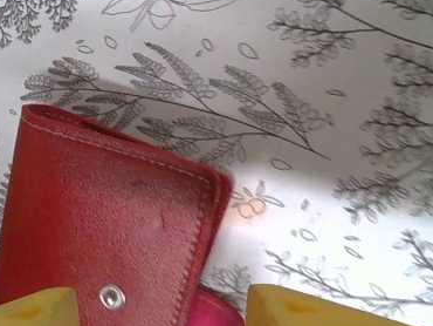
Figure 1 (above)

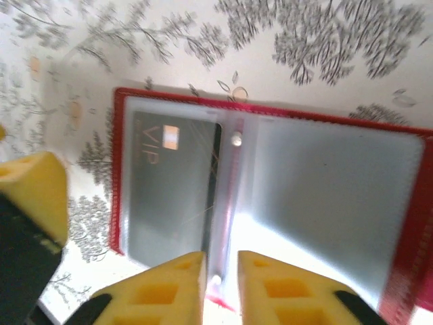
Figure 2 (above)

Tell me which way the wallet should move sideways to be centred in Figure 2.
Left.
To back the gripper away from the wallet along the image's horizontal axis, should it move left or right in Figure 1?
Right.
